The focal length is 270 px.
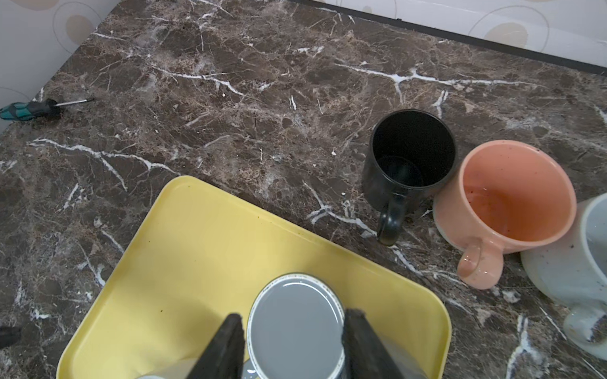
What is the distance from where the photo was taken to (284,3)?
1.574 ft

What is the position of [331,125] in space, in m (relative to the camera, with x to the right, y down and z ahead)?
(0.040, -0.089, 0.386)

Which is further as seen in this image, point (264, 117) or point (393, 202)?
point (264, 117)

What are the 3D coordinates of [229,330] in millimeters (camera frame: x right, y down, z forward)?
(-23, 40, 83)

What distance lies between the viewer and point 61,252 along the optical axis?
0.368 meters

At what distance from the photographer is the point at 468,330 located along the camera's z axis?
11.44 inches

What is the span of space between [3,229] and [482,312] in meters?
0.657

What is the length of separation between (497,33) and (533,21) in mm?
41

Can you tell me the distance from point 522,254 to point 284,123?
323 mm

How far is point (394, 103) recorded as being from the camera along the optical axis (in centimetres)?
38.6

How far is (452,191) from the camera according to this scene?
25.6 centimetres

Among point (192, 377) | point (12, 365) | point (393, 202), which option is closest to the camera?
point (192, 377)

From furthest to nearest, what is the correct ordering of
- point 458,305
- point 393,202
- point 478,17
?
point 478,17, point 458,305, point 393,202

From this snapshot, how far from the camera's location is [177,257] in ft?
1.132

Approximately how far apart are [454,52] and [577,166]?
209 millimetres

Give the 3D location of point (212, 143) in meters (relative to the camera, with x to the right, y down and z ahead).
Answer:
(-0.140, -0.067, 0.399)

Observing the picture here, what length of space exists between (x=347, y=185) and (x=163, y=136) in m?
0.297

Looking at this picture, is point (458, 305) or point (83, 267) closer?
point (458, 305)

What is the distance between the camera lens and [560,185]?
238mm

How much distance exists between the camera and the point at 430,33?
42.2 cm

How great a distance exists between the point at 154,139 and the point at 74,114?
0.180 meters

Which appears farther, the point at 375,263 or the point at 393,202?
the point at 375,263

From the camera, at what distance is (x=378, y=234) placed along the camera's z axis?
0.292 meters
